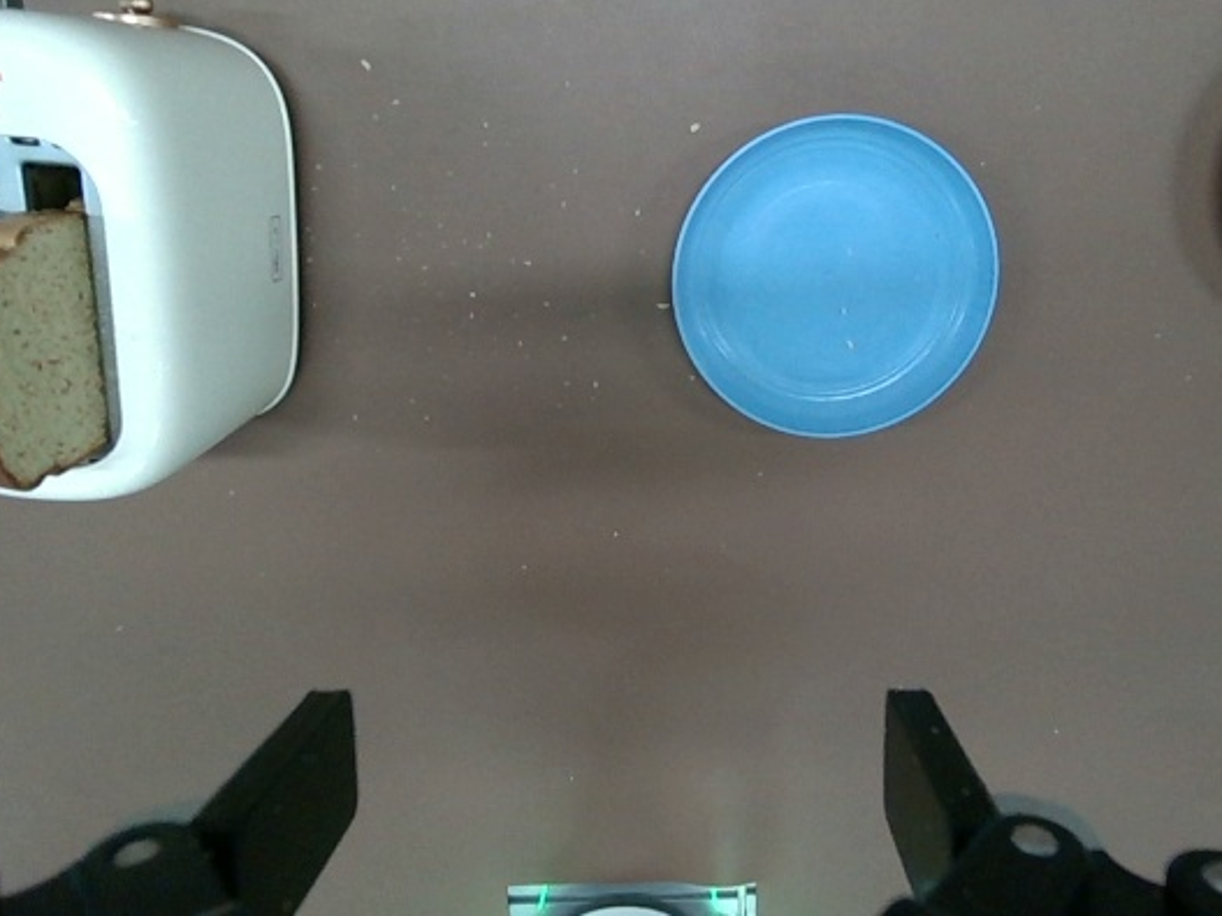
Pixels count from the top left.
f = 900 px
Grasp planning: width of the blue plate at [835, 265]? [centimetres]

19.8 centimetres

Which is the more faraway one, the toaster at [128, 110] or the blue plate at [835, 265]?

the blue plate

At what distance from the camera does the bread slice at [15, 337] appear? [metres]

0.355 metres

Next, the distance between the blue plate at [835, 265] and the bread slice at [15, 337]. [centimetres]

42.1 centimetres

